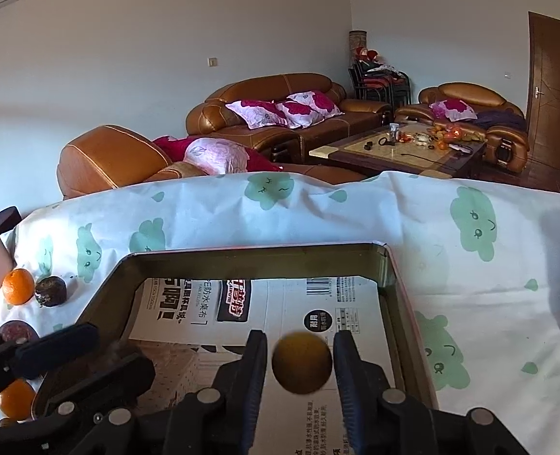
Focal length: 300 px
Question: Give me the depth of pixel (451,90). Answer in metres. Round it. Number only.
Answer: 2.98

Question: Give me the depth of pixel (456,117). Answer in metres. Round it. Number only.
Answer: 2.67

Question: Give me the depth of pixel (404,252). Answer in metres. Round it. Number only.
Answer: 0.21

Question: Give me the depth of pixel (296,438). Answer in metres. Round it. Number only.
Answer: 0.12

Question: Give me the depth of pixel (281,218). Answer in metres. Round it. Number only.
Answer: 0.23

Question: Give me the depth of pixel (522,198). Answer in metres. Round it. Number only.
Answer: 0.20

